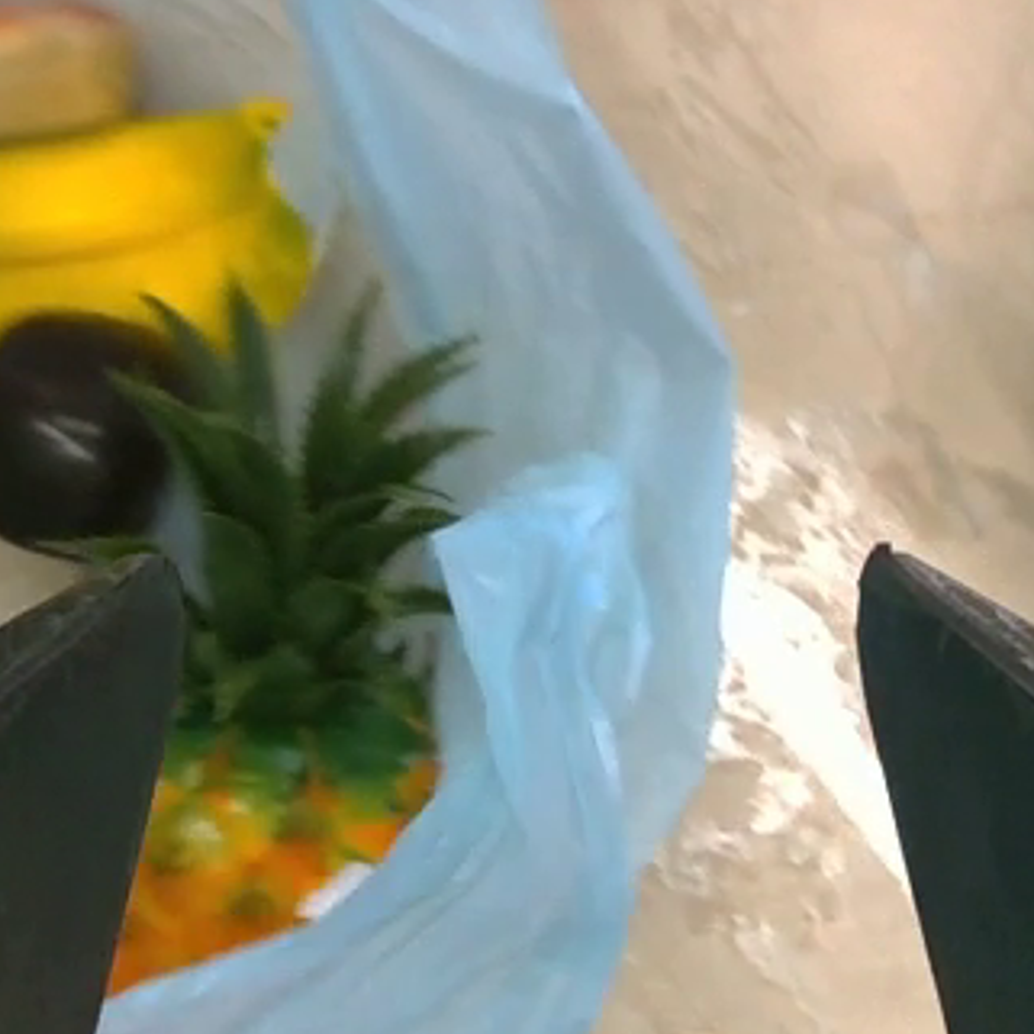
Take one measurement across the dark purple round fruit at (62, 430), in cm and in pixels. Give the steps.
Real size ≈ 5.4 cm
Edge pixels: (51, 542), (75, 315)
Size in pixels = √((75 − 51)² + (542 − 315)²) = 228 px
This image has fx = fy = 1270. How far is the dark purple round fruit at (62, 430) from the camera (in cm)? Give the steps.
Depth = focal length × real size ÷ size in pixels = 1270 × 5.4 ÷ 228 = 30.1 cm
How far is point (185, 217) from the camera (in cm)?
32.8
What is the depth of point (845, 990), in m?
0.375
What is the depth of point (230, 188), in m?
0.328
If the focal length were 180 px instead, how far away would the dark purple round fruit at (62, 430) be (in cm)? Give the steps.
Depth = focal length × real size ÷ size in pixels = 180 × 5.4 ÷ 228 = 4.3 cm
